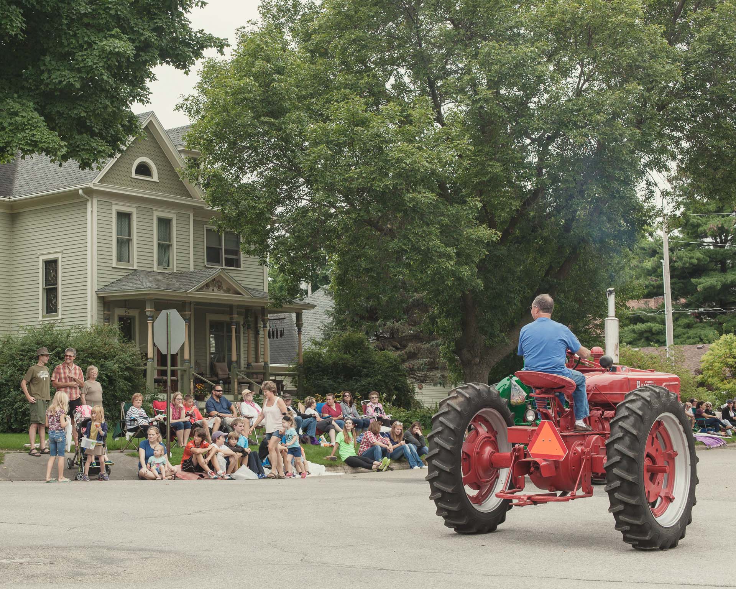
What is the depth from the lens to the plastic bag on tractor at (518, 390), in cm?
944.5
